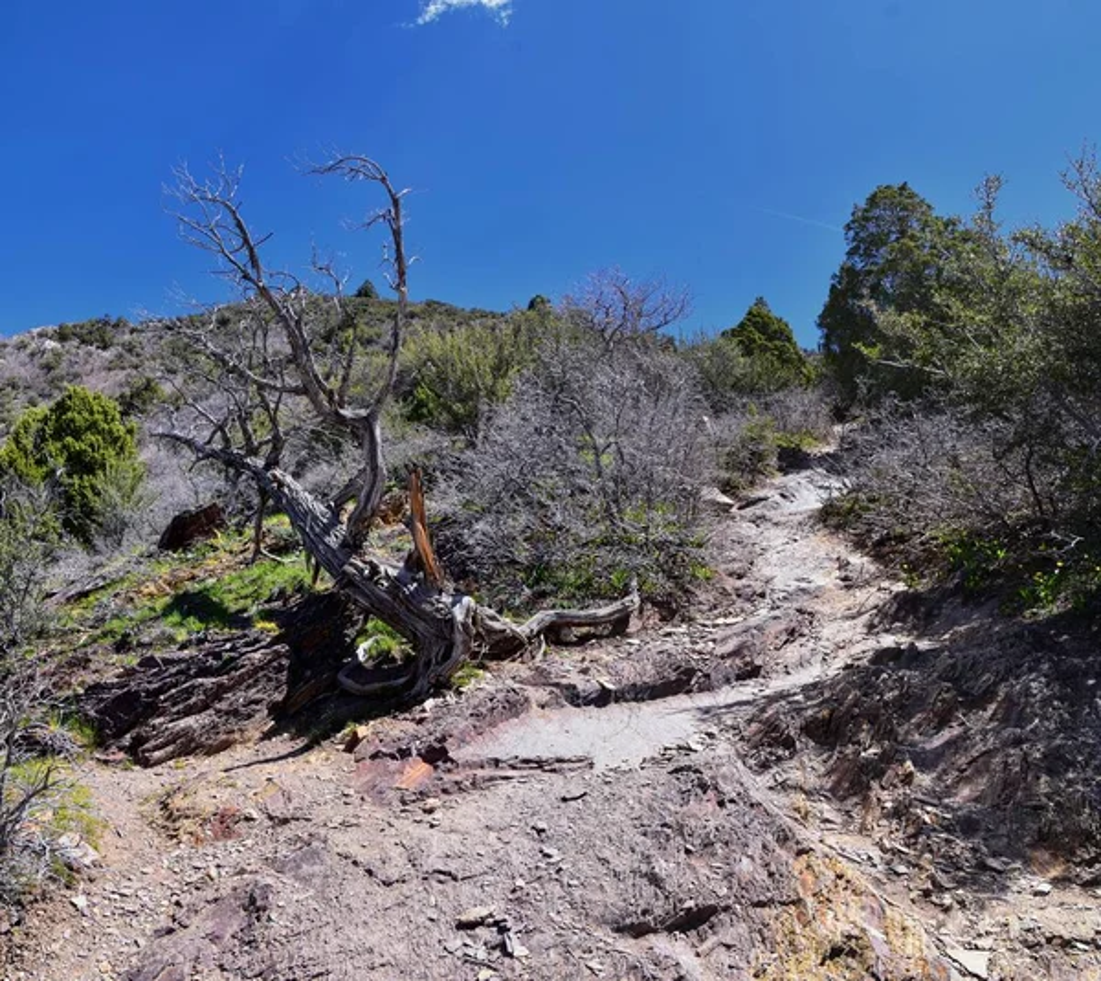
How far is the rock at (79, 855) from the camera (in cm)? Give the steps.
Endpoints: (60, 836), (91, 866)
True size: about 19.8 cm
Apparent size = sqrt((91 - 60)^2 + (866 - 836)^2) = 43 px
Focal length: about 730 px
Depth = focal length * true size / apparent size = 730 * 19.8 / 43 = 336.1 cm
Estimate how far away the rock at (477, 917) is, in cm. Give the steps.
Endpoints: (455, 925), (495, 912)
True size: about 16.4 cm
Apparent size = sqrt((495 - 455)^2 + (925 - 912)^2) = 42 px
Depth = focal length * true size / apparent size = 730 * 16.4 / 42 = 285.0 cm
